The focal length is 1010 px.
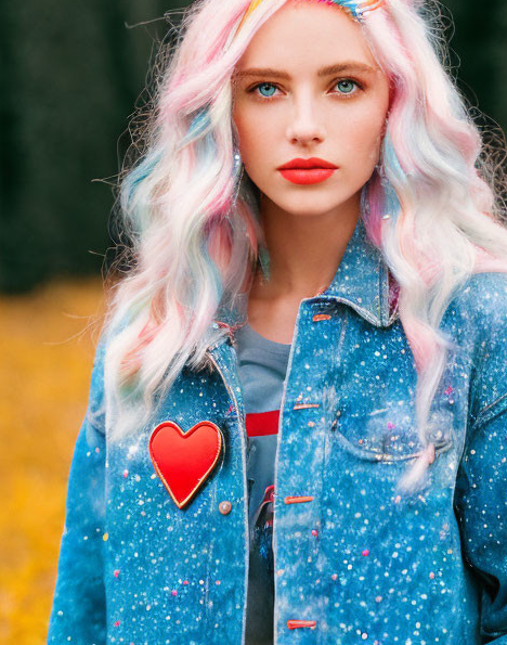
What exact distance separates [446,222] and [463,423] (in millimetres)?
359

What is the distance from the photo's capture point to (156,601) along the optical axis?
1.63 meters

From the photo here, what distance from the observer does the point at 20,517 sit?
5650mm

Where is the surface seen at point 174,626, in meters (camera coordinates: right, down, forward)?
(-0.12, 0.48, 1.62)

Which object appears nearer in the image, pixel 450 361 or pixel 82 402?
pixel 450 361

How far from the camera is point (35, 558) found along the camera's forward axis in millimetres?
5274

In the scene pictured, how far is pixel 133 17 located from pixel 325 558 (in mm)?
10176

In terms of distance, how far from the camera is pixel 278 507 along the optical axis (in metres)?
1.57

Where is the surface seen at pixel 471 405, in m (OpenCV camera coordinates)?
(0.34, 0.13, 1.57)

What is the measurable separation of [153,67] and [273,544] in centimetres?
117

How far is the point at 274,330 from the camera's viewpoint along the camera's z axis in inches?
70.6

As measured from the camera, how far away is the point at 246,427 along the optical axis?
1.70 meters

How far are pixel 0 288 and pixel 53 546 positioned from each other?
4.70 m

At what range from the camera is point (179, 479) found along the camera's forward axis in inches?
64.7

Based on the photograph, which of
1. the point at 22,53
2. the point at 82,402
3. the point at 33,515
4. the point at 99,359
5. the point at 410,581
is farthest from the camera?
the point at 22,53

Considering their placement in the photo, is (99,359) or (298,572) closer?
(298,572)

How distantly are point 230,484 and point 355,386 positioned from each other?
0.83 ft

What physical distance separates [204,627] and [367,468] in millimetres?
360

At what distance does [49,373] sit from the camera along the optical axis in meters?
7.99

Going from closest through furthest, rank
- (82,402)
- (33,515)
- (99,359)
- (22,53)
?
(99,359)
(33,515)
(82,402)
(22,53)

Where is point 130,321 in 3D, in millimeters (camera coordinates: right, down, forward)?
(-223, -2, 1831)

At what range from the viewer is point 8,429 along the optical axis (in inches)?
273

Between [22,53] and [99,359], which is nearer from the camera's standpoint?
[99,359]
